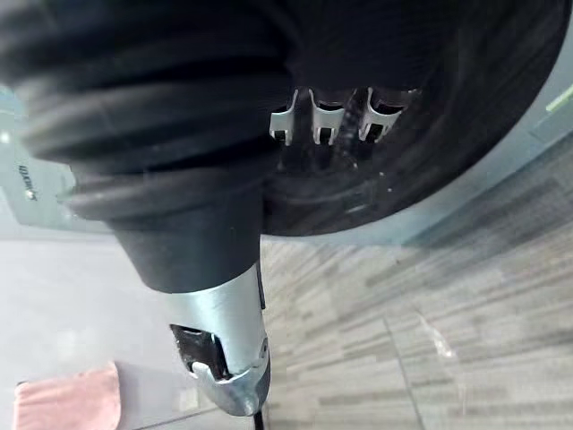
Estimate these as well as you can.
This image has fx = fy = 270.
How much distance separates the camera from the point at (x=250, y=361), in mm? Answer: Approximately 171mm
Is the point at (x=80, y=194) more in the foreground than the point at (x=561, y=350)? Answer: Yes
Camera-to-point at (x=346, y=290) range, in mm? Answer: Approximately 902mm
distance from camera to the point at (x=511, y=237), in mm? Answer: Approximately 514mm
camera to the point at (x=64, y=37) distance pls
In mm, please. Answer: Approximately 77mm
